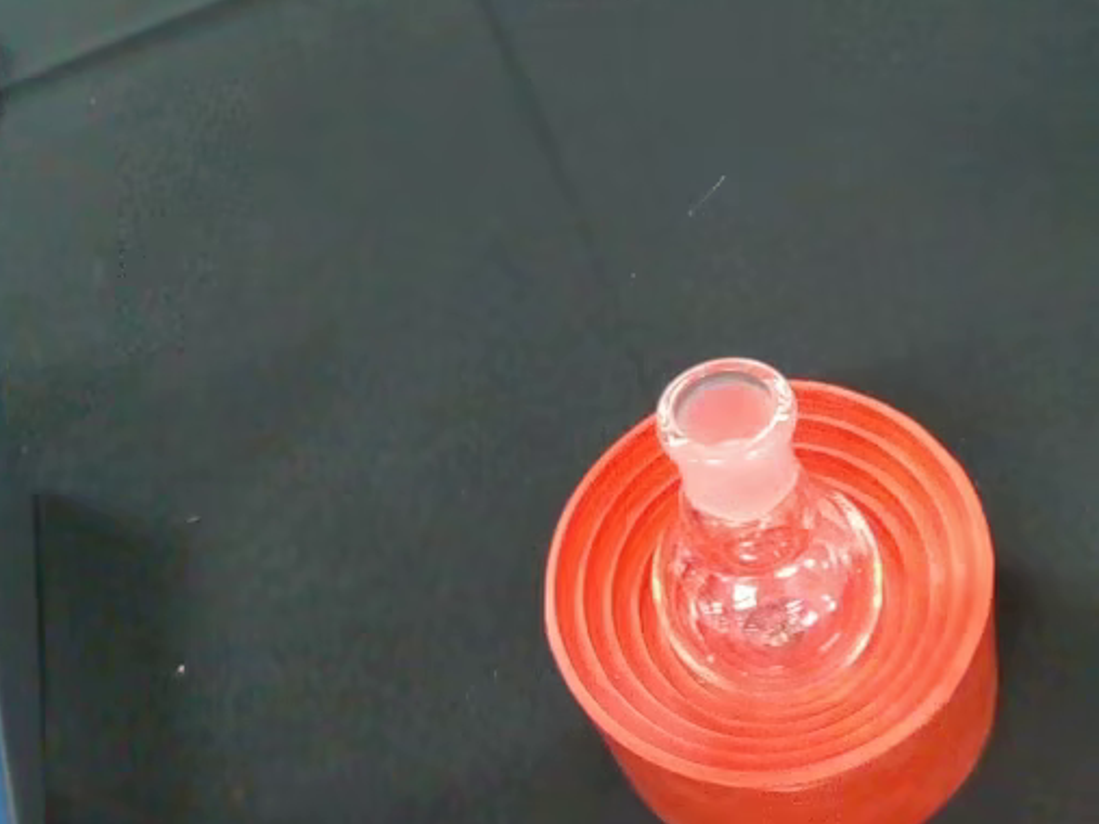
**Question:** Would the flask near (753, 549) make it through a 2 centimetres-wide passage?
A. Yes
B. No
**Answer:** B.

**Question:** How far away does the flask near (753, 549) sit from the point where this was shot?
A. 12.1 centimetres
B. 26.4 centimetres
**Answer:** B.

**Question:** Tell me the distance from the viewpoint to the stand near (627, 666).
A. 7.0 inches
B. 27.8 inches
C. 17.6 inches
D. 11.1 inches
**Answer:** D.

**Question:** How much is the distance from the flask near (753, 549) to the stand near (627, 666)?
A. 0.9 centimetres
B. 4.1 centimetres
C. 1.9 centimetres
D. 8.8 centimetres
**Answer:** B.

